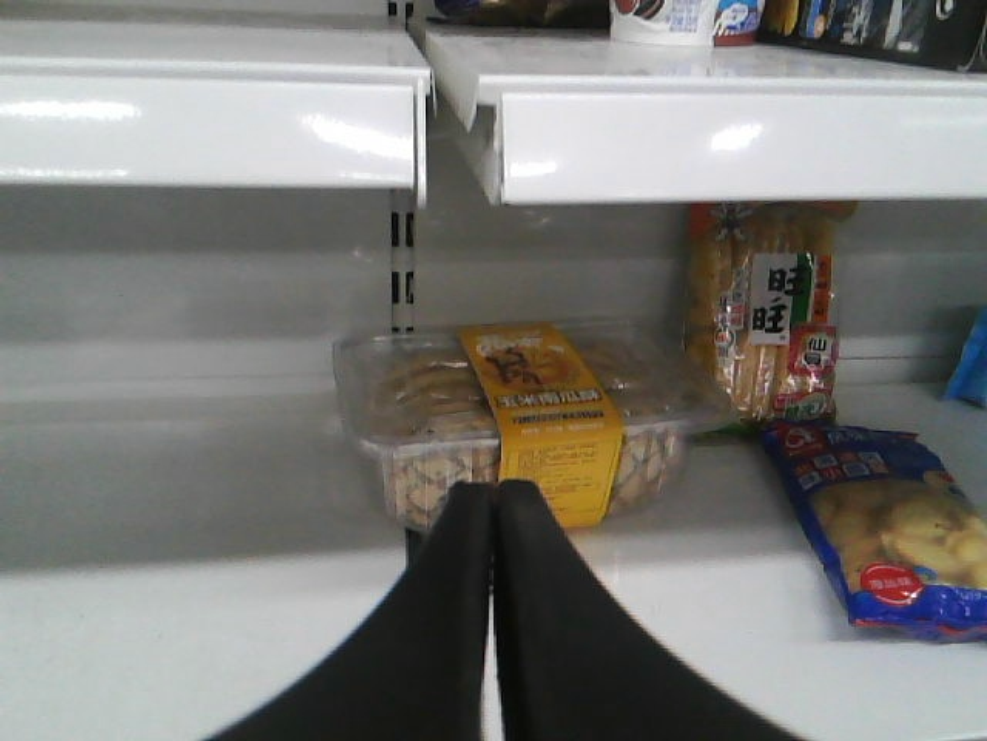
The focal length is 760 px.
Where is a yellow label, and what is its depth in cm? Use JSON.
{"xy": [560, 425], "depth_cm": 43.6}
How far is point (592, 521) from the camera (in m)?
0.486
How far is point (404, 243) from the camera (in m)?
0.596
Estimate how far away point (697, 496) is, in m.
0.530
